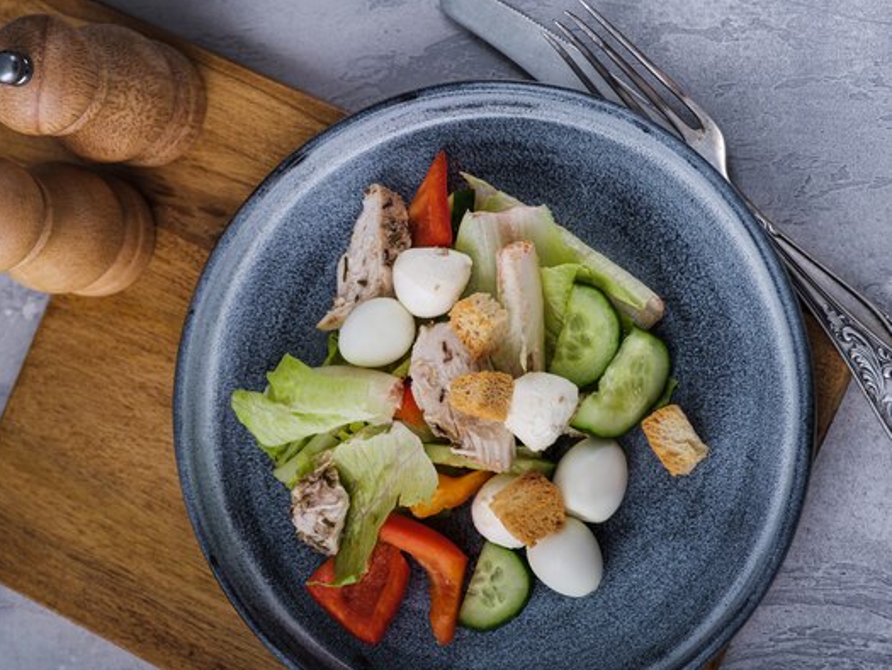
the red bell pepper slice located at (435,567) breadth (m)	0.016
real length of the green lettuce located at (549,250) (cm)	7.9
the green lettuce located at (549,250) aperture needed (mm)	34
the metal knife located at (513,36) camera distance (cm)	68.7
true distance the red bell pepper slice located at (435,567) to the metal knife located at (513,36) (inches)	8.1
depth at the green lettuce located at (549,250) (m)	0.653
